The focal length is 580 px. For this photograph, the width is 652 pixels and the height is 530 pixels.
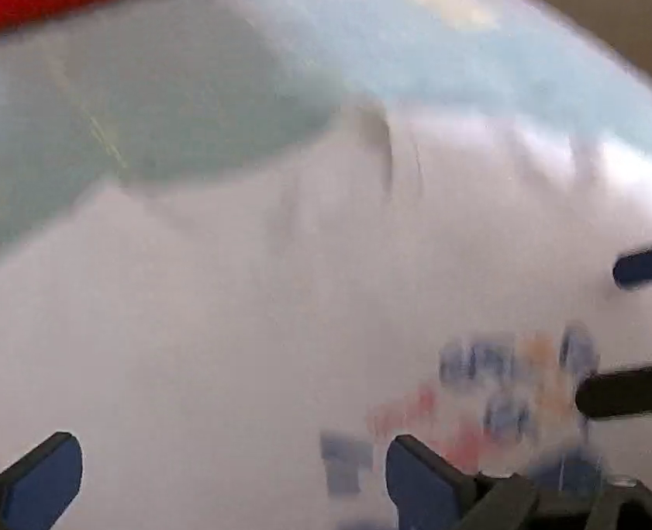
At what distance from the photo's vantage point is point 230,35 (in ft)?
1.207

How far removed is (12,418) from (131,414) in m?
0.039

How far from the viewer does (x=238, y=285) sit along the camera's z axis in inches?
8.47

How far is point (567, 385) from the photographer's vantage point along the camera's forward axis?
21.5 centimetres

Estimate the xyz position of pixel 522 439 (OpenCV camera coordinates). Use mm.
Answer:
(73, 61, 193)

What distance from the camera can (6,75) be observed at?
298 millimetres

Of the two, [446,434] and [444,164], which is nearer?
[446,434]

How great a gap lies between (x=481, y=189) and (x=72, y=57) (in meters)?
0.254

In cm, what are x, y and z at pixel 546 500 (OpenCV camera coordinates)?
(4.0, 4.0, 9.0)

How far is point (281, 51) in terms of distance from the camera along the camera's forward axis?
1.193 feet

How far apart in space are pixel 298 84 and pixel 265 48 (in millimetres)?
48

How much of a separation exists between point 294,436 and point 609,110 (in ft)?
1.348

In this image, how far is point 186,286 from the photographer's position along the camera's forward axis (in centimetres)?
20.9

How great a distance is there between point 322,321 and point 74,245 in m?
0.100

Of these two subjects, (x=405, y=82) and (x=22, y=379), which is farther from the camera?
(x=405, y=82)

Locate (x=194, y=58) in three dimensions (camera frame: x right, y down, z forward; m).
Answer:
(-0.078, -0.130, 0.338)

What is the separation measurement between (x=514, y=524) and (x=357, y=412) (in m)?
0.110

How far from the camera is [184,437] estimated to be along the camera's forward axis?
0.169m

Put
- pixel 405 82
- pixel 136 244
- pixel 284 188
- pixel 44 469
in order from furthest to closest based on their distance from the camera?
pixel 405 82, pixel 284 188, pixel 136 244, pixel 44 469

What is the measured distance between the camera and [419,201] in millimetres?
271

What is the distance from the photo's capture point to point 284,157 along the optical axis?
276 mm

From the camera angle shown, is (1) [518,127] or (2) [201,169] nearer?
(2) [201,169]

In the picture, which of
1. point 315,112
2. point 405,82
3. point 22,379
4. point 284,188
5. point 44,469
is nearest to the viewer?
point 44,469
